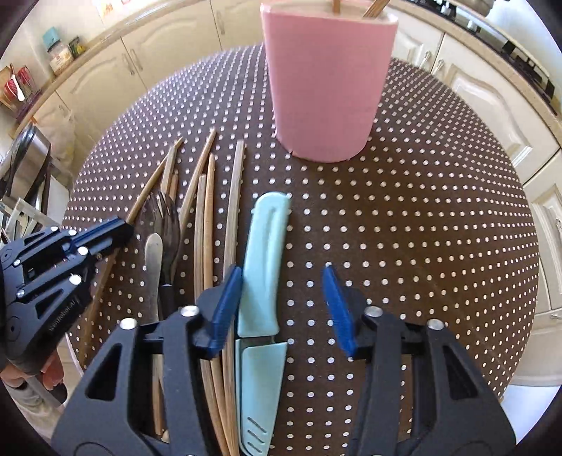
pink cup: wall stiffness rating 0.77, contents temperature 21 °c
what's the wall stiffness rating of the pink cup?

it's 0.77

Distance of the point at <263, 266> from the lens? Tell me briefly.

The point at <263, 266> sits about 4.9 inches away.

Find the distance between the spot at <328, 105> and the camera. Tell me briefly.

Its depth is about 4.1 inches.

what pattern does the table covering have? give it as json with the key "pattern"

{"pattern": "white polka dots on dark brown"}

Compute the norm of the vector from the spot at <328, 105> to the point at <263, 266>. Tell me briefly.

Best guess: 3.9 inches.

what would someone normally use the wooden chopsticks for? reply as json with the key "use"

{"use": "picking up and eating food"}

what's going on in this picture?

a gripper with blue-tipped fingers is held over a light blue utensil on a round table, next to some chopsticks and spoons, with a pink cup nearby and kitchen cabinets around.

